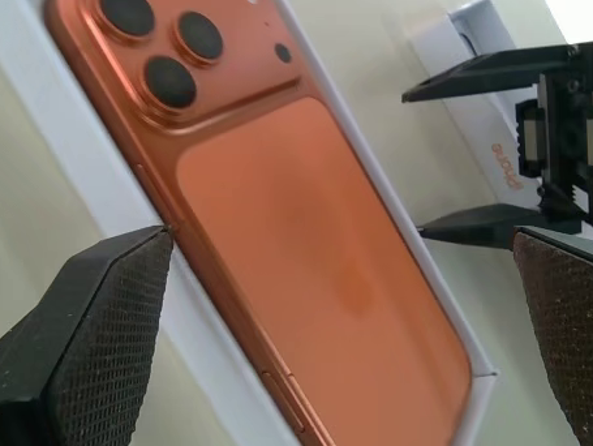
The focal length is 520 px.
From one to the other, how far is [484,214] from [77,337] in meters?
0.20

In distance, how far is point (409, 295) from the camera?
0.18 metres

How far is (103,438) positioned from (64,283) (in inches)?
0.85

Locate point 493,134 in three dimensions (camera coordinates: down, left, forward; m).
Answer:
(-0.055, -0.123, 0.319)

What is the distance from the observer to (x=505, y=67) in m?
0.21

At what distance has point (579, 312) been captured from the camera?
79 millimetres

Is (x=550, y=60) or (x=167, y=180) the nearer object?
(x=167, y=180)

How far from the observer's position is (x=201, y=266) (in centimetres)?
12.3

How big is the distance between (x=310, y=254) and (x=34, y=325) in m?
0.09

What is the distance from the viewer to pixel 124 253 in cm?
8.0

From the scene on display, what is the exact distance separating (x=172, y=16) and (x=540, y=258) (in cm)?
10.6

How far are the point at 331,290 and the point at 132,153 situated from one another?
68mm

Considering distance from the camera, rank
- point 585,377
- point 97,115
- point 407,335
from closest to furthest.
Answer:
point 585,377 → point 97,115 → point 407,335

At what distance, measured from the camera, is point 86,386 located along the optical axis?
6.4cm

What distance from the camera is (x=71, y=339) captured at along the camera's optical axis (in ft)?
0.20

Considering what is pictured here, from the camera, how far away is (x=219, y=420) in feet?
0.46

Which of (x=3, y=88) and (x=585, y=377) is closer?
(x=585, y=377)

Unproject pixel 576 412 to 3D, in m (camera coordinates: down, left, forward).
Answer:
(0.029, -0.043, 0.080)

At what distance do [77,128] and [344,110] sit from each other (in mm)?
101

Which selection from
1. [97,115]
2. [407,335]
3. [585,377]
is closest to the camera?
[585,377]

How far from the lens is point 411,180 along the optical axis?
0.26 metres

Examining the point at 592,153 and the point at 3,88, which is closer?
the point at 3,88

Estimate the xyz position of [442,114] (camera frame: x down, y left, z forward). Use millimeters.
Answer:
(-67, -90, 313)
